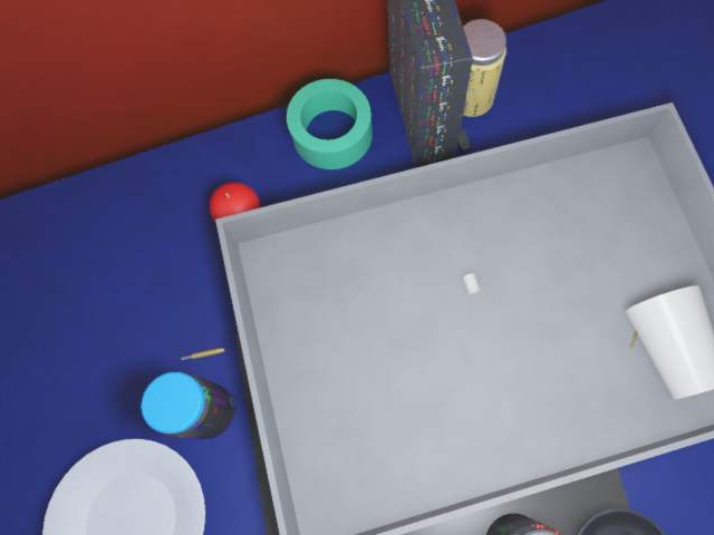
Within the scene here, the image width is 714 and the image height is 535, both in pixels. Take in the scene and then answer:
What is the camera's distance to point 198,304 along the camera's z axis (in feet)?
2.598

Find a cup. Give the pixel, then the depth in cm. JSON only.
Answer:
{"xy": [681, 341], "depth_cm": 64.9}

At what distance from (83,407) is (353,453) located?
1.103 ft

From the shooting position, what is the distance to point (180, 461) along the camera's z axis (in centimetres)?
71.3

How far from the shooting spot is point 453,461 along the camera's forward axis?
70.6 centimetres

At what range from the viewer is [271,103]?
93.0 cm

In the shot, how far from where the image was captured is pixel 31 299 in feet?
2.659

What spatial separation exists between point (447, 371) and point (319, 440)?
0.578ft

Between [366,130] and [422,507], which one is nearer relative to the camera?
[422,507]

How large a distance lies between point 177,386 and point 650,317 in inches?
20.76

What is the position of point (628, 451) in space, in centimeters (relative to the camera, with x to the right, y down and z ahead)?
(31.6, 21.5, 67.7)

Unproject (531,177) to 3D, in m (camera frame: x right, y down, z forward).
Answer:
(0.240, -0.124, 0.809)

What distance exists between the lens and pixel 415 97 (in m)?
0.688

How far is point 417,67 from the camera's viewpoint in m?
0.628

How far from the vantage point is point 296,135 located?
803 mm

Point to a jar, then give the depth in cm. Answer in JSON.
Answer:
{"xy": [483, 65], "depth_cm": 73.5}

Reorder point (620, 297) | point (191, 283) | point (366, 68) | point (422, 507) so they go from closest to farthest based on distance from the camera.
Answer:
point (422, 507), point (620, 297), point (191, 283), point (366, 68)

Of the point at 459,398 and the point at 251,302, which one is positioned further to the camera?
the point at 251,302

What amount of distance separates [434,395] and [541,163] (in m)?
0.349

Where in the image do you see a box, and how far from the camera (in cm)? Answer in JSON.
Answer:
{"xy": [430, 75], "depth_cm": 62.8}
